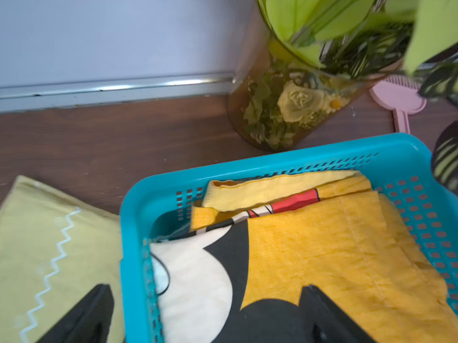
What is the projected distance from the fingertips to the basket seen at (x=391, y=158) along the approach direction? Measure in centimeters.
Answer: Along the tool axis, the basket seen at (x=391, y=158) sits beyond the tool tip by 18.3 centimeters.
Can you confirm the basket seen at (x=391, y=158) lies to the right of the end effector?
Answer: yes
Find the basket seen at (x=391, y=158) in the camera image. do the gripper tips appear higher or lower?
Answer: In the camera image, the gripper tips appear lower than the basket seen at (x=391, y=158).
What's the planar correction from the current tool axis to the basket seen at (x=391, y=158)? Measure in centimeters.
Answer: The sideways and vertical offset from the gripper's axis to the basket seen at (x=391, y=158) is 23.8 centimeters right and 3.8 centimeters down.
